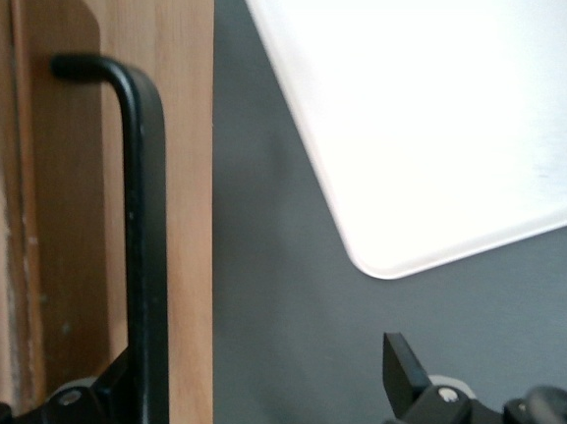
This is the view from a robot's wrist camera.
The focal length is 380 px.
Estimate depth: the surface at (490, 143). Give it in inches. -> 12.9
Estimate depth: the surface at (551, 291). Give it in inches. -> 12.8
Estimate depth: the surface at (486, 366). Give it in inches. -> 13.8
